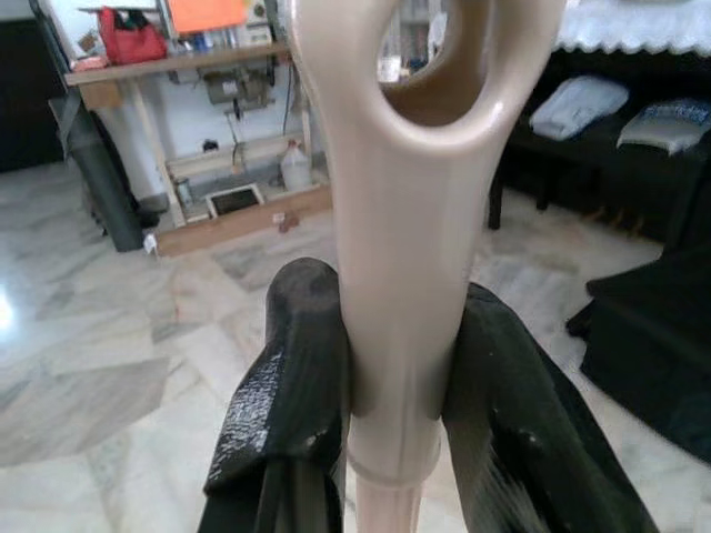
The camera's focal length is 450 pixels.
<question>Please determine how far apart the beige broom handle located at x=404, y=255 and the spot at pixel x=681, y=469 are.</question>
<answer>Estimated: 104.8 centimetres.</answer>
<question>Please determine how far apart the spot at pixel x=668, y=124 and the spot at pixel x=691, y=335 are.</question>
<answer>Estimated: 51.1 centimetres.</answer>
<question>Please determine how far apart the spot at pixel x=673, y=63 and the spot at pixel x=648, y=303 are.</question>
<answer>Estimated: 57.2 centimetres.</answer>
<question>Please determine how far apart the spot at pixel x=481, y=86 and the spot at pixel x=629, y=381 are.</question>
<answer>Estimated: 102.0 centimetres.</answer>
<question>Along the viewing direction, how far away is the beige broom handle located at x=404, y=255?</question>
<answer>It's 6.4 centimetres away.</answer>
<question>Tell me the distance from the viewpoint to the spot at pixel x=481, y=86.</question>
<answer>Roughly 6.5 centimetres.</answer>
